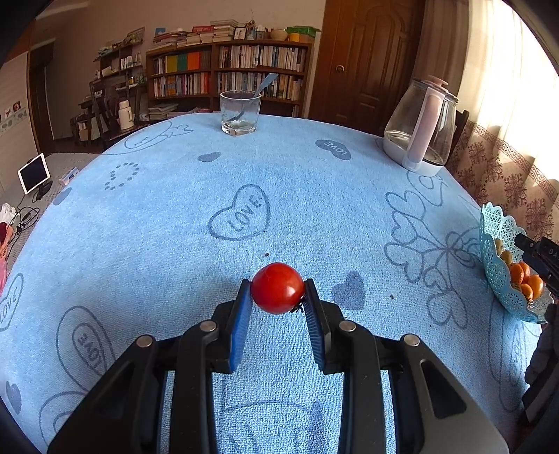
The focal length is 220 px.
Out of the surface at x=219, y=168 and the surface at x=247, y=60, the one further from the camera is the surface at x=247, y=60.
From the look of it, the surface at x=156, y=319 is 13 centimeters from the camera.
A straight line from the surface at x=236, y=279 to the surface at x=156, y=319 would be 7 centimeters long.
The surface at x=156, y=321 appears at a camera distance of 13 centimeters.
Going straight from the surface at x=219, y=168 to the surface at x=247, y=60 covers 176 centimeters.
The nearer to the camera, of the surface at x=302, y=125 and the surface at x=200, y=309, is the surface at x=200, y=309.
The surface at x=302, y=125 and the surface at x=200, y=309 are 42 centimeters apart.
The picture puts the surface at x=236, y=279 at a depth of 16 centimeters.
